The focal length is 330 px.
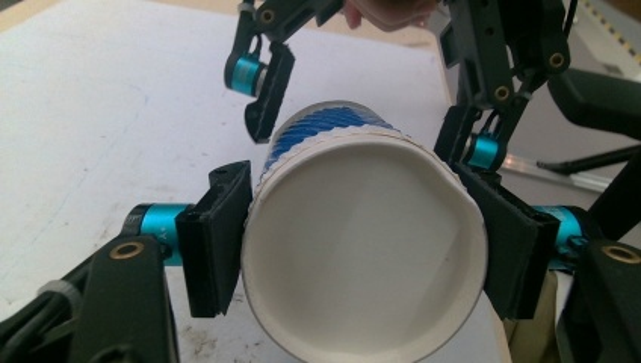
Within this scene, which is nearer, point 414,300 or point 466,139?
point 414,300

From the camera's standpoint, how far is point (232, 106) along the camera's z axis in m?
0.322

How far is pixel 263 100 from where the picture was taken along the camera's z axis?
139 mm

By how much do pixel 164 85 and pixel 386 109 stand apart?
0.231m

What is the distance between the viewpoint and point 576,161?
4.156 feet

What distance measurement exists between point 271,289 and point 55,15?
50.0cm

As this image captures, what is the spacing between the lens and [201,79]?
0.346 metres

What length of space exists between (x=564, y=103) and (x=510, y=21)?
0.803 feet

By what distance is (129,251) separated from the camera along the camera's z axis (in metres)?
0.066

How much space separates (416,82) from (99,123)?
33.4 centimetres

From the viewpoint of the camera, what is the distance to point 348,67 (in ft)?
1.308

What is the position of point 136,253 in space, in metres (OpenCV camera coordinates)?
(-0.037, 0.014, 0.065)

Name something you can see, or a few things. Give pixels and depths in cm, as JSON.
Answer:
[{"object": "cup", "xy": [363, 250], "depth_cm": 8.2}]

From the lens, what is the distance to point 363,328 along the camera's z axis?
87 mm

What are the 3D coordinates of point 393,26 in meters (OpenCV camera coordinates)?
(0.038, -0.081, 0.171)

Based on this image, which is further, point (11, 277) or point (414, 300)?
point (11, 277)

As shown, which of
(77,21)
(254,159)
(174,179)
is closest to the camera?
(174,179)

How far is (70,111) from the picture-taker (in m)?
0.293
